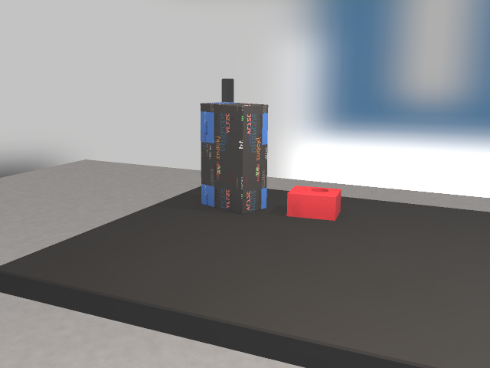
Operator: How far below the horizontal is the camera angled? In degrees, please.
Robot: 12
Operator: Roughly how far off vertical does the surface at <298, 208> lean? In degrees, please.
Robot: 0
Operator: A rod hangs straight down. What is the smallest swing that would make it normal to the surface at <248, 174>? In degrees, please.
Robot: 90
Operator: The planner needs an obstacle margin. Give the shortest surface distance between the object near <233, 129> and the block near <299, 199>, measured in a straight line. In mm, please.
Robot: 47
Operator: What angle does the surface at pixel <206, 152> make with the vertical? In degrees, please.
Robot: 0
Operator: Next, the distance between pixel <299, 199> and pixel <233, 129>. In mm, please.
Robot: 162
